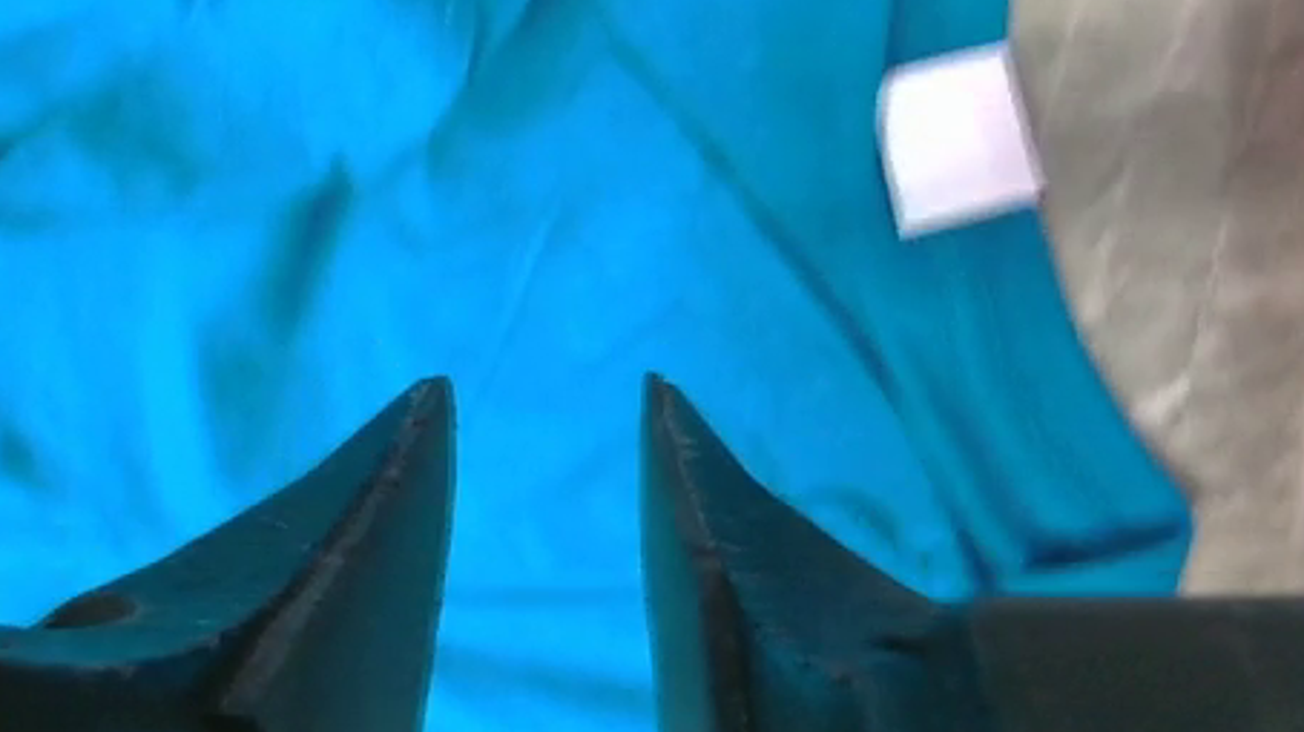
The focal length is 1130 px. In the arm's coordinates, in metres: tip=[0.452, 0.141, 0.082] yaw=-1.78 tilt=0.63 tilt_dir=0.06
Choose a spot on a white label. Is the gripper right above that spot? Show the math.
White label: pixel (957, 153)
Where the gripper would land: (624, 279)
Gap right in the picture ≈ 0.057 m
Gap up in the picture ≈ 0.026 m
Picture right, in the arm's axes = (cos(yaw), sin(yaw)) = (cos(-1.78), sin(-1.78)) = (-0.208, -0.978)
Picture up, in the arm's axes = (-sin(yaw), cos(yaw)) = (0.978, -0.208)
Move = gap right × picture right + gap up × picture up = 0.057 × (-0.208, -0.978) + 0.026 × (0.978, -0.208) = (0.014, -0.061) m
Goal = tip + move = (0.452, 0.141) + (0.014, -0.061) = (0.466, 0.080) m
Distance to move = √(0.014² + (-0.061)²) = 0.063 m
Lined up (within 0.02 m)? 0.063 ≥ 0.02, so no
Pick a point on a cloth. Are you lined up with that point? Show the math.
Cloth: pixel (211, 15)
Where the gripper would land: (624, 279)
Gap right in the picture ≈ -0.077 m
Gap up in the picture ≈ 0.047 m
Picture right, in the arm's axes = (cos(yaw), sin(yaw)) = (cos(-1.78), sin(-1.78)) = (-0.208, -0.978)
Picture up, in the arm's axes = (-sin(yaw), cos(yaw)) = (0.978, -0.208)
Move = gap right × picture right + gap up × picture up = -0.077 × (-0.208, -0.978) + 0.047 × (0.978, -0.208) = (0.062, 0.066) m
Goal = tip + move = (0.452, 0.141) + (0.062, 0.066) = (0.514, 0.207) m
Distance to move = √(0.062² + 0.066²) = 0.091 m
Lined up (within 0.02 m)? 0.091 ≥ 0.02, so no
